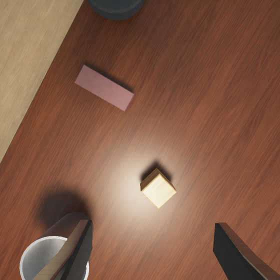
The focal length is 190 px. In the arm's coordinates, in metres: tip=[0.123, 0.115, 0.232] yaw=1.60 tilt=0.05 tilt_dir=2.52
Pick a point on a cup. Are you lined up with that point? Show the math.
Cup: at (50, 246)
Going straight down, the gripper lands at: (140, 164)
Error right in the picture: about -0.127 m
Error up in the picture: about -0.116 m
Picture right, in the arm's axes = (cos(yaw), sin(yaw)) = (cos(1.60), sin(1.60)) = (-0.029, 1.000)
Picture up, in the arm's axes = (-sin(yaw), cos(yaw)) = (-1.000, -0.029)
Move = error right * picture right + error up * picture up = -0.127 * (-0.029, 1.000) + (-0.116) * (-1.000, -0.029) = (0.120, -0.124) m
Target = tip + move = (0.123, 0.115) + (0.120, -0.124) = (0.243, -0.009) m
Distance to move = sqrt(0.120^2 + (-0.124)^2) = 0.173 m
Lined up (within 0.02 m)? 0.173 >= 0.02, so no
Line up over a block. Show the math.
Block: at (157, 188)
Going straight down, the gripper lands at: (140, 164)
Error right in the picture: about 0.022 m
Error up in the picture: about -0.026 m
Picture right, in the arm's axes = (cos(yaw), sin(yaw)) = (cos(1.60), sin(1.60)) = (-0.029, 1.000)
Picture up, in the arm's axes = (-sin(yaw), cos(yaw)) = (-1.000, -0.029)
Move = error right * picture right + error up * picture up = 0.022 * (-0.029, 1.000) + (-0.026) * (-1.000, -0.029) = (0.025, 0.023) m
Target = tip + move = (0.123, 0.115) + (0.025, 0.023) = (0.148, 0.138) m
Distance to move = sqrt(0.025^2 + 0.023^2) = 0.034 m
Lined up before the move (within 0.02 m)? 0.034 >= 0.02, so no
